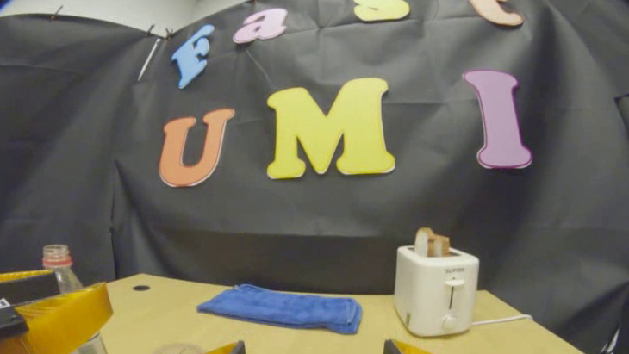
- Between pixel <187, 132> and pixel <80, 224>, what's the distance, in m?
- It comes to 0.622 metres.
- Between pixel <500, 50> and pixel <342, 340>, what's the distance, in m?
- It comes to 0.948 metres.
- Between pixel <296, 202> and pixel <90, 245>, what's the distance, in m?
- It comes to 0.891 metres.
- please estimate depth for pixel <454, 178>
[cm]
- Somewhere near 60.8 centimetres.
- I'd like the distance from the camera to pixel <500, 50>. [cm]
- Roughly 59.6 centimetres.
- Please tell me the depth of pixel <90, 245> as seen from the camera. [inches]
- Estimated at 31.9 inches.
